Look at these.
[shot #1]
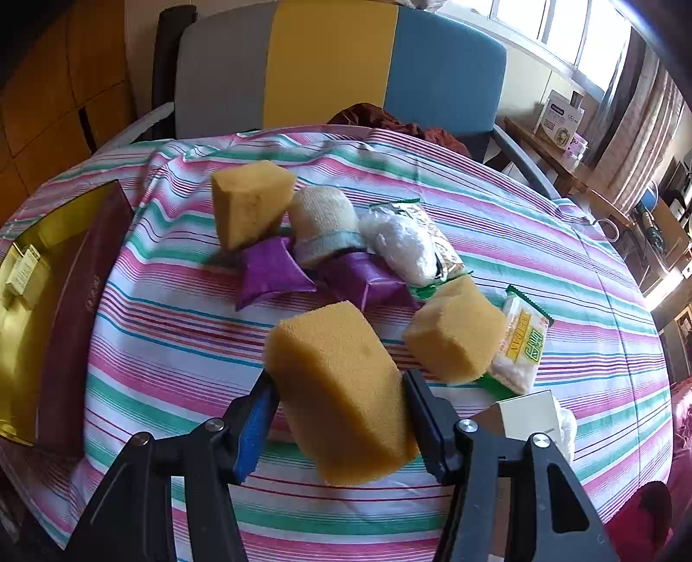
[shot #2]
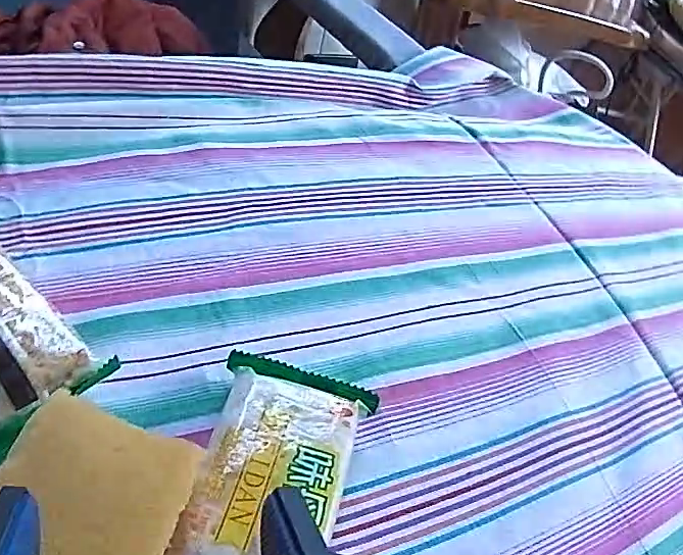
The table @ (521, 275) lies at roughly 36.3 centimetres from the camera.
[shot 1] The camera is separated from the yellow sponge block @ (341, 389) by 8.9 centimetres.
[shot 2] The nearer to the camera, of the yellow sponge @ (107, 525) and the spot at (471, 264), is the yellow sponge @ (107, 525).
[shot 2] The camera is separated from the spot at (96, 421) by 17.8 centimetres.
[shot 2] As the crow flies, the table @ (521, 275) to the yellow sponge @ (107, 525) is 27.7 centimetres.
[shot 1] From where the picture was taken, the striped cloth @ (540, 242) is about 29.1 centimetres away.
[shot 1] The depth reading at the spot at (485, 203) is 31.3 centimetres.
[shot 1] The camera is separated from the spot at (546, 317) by 20.0 centimetres.
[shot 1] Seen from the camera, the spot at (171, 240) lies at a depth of 21.5 centimetres.
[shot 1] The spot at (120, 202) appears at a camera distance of 20.2 centimetres.
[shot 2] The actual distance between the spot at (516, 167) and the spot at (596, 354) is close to 17.5 centimetres.
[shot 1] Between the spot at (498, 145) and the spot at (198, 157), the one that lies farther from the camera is the spot at (498, 145).
